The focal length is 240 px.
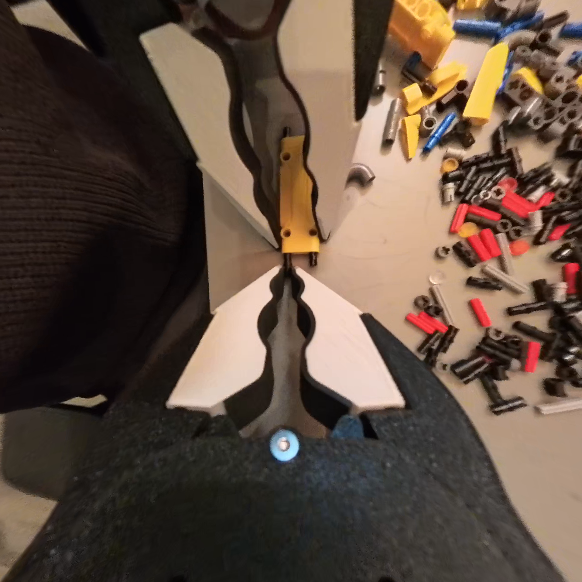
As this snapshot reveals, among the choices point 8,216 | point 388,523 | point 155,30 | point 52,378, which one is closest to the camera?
point 388,523

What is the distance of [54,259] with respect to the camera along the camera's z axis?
0.141m

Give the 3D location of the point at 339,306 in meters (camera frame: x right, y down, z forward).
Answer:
(0.020, 0.007, 0.100)

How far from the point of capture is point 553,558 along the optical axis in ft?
0.411

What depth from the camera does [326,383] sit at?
7.0 centimetres

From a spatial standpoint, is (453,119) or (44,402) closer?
(453,119)

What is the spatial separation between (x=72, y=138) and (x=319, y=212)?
16.2 cm

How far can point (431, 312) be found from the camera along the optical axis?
0.135 metres

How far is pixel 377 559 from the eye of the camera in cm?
3.8

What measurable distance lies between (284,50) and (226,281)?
11.8 centimetres

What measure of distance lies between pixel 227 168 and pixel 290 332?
97 mm

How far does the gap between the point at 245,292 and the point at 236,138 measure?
6.6cm

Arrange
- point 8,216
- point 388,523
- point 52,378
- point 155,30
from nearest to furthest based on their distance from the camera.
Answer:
point 388,523 → point 155,30 → point 8,216 → point 52,378

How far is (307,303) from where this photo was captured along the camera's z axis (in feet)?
0.334

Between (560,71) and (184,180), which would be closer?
(560,71)

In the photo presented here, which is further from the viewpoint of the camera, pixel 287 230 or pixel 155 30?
pixel 287 230

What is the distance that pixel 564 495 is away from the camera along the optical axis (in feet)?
0.412

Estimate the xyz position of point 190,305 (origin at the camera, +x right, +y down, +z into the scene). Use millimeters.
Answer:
(-101, 15, 248)

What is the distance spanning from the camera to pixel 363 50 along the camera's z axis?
0.080 metres

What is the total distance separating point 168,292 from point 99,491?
0.201 m

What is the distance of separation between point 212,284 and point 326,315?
9.8cm

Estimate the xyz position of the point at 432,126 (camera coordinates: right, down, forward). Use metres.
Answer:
(0.082, -0.095, 0.141)

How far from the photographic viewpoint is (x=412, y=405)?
64 millimetres
